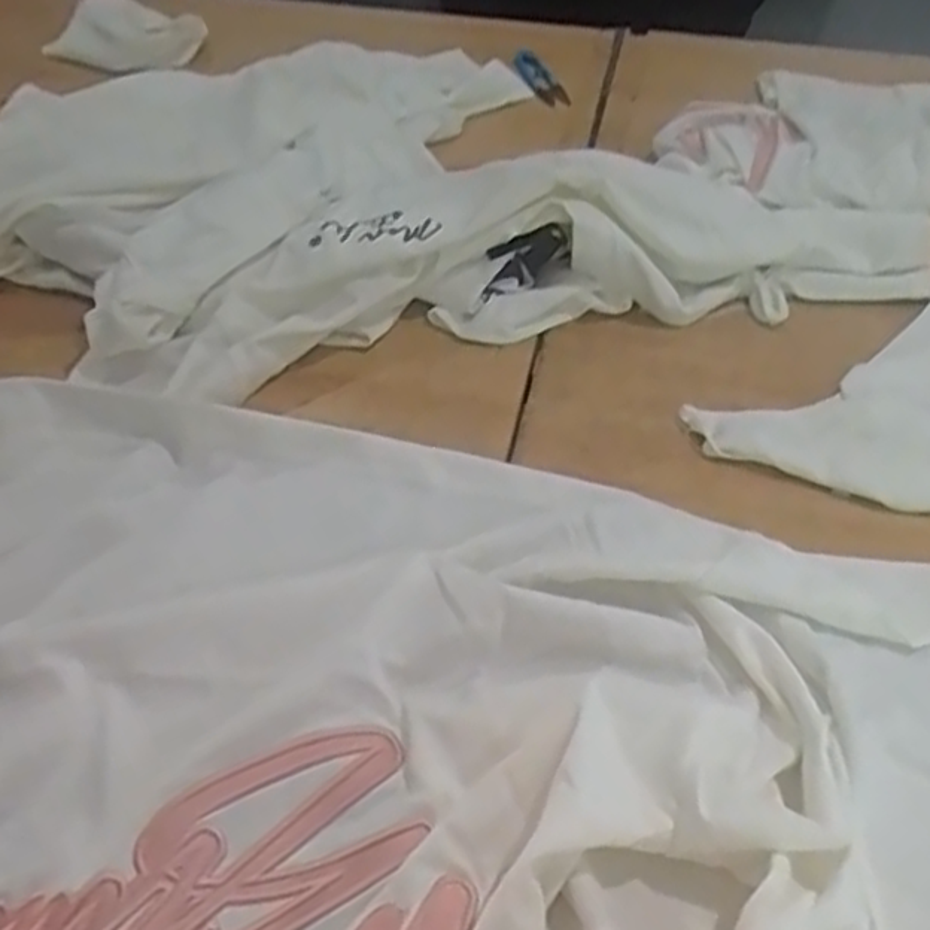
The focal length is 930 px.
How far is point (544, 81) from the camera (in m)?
0.980
